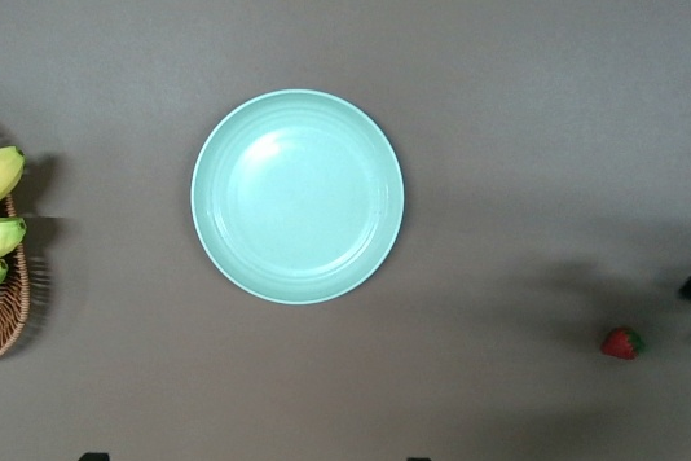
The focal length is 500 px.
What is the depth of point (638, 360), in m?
0.526
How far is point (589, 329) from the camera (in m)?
0.518
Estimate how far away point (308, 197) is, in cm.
49.1
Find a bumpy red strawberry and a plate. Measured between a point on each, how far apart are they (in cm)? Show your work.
Bumpy red strawberry: at (624, 342), depth ≈ 49.3 cm
Plate: at (299, 185), depth ≈ 48.8 cm
Difference in the image plane ≈ 35.7 cm
Depth difference = 49.3 − 48.8 = 0.5 cm
Distance = √(difference in the image plane² + depth difference²) = √(35.7² + 0.5²) = 35.7 cm
